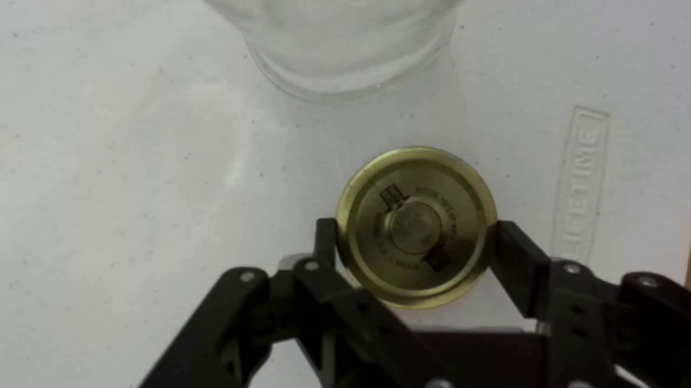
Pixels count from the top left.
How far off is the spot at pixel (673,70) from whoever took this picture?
Roughly 17.1 cm.
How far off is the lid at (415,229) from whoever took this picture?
Roughly 16.3 cm.
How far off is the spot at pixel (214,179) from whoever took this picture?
Roughly 18.3 cm.
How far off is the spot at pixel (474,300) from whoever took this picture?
Roughly 18.1 cm.
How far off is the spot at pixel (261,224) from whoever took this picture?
Roughly 18.3 cm.
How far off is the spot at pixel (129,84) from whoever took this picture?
Roughly 18.2 cm.
